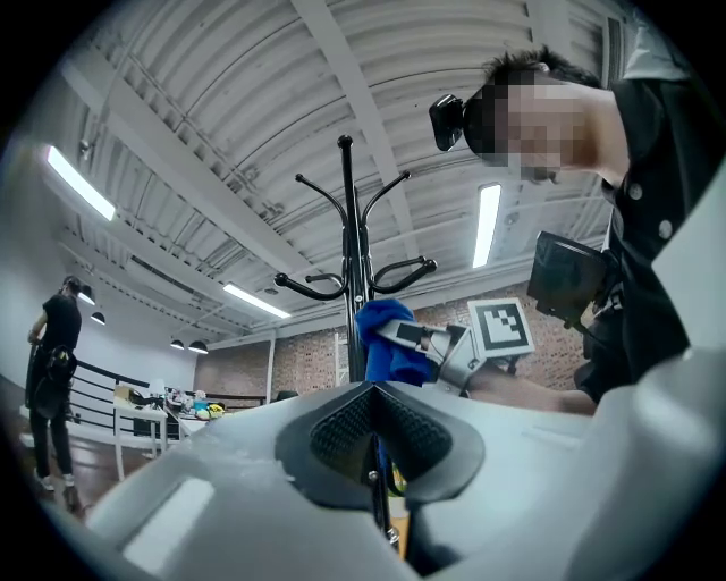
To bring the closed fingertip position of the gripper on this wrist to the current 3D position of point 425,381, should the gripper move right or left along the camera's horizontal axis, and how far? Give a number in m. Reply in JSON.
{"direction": "right", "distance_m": 0.058}

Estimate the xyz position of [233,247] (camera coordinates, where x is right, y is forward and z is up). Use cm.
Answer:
(-201.6, 205.8, 71.7)

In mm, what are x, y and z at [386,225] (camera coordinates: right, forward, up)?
(197, 2087, 917)

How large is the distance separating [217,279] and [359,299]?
12.257 ft

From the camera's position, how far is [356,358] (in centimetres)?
24.2

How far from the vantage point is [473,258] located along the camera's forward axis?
182.5 centimetres

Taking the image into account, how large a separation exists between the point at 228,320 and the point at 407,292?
453.8 cm

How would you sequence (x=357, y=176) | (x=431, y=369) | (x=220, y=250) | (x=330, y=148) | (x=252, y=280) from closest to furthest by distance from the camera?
(x=431, y=369), (x=330, y=148), (x=357, y=176), (x=220, y=250), (x=252, y=280)

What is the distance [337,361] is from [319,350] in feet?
3.57

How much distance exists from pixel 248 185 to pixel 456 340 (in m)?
2.20

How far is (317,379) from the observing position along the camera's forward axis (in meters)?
3.10

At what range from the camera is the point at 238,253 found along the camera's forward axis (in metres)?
2.17

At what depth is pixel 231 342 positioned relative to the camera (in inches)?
162.26

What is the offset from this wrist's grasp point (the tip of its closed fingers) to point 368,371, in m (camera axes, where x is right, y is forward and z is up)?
(-0.012, 0.100, -0.043)

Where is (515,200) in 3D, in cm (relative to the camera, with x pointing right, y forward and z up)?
(192.8, 169.3, 129.1)

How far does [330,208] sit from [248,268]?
5.925ft

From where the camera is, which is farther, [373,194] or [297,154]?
[373,194]

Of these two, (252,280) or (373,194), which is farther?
(252,280)

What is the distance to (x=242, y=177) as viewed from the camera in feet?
4.23

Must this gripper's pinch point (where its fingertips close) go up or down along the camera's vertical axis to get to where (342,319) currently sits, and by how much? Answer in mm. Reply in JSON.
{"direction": "down", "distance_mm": 415}

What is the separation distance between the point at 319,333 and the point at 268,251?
2170 millimetres

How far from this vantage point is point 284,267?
2.10m

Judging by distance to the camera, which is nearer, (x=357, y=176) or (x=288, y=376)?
(x=357, y=176)

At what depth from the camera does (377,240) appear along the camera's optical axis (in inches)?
90.83

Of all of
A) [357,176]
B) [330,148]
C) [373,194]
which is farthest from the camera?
[373,194]

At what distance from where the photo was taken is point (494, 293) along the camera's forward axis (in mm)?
2580

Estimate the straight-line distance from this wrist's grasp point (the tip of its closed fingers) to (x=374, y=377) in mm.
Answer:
103
